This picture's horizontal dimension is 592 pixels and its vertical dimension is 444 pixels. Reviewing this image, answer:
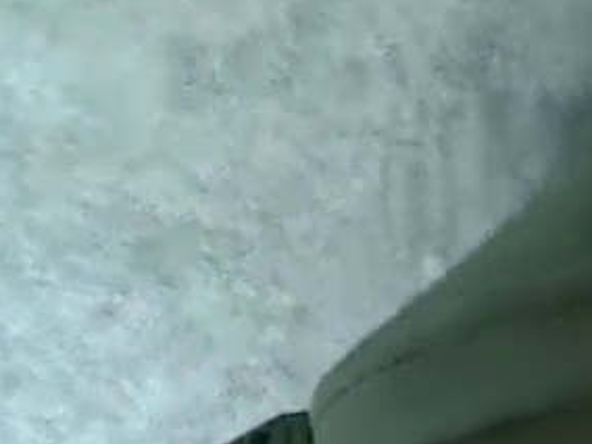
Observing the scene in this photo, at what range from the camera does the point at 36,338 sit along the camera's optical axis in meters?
0.25

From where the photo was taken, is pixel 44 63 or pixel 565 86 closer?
pixel 565 86

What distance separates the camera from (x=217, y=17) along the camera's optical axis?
0.23 metres

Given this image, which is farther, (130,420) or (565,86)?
(130,420)

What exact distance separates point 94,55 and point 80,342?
0.240ft

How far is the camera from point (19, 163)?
0.25 metres

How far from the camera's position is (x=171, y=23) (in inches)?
9.37

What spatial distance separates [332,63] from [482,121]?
0.126ft

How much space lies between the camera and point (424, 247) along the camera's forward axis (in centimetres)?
22.2

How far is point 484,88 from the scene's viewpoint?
217 millimetres

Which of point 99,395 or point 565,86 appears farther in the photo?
point 99,395

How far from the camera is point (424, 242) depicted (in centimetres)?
22.2

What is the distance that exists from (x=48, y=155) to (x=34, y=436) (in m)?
0.07

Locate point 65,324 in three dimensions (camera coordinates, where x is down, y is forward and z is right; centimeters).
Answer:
(2.7, 24.8, -5.9)

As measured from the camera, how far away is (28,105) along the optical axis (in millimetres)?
249

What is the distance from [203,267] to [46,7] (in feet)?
0.25

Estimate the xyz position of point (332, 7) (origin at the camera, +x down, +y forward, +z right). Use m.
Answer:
(-0.051, 0.227, 0.009)

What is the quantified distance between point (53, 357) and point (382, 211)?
9.5 cm

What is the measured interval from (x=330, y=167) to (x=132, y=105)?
53mm

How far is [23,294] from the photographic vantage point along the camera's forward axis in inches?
9.89

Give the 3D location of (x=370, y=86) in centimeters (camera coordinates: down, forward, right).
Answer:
(-3.2, 22.4, 1.8)
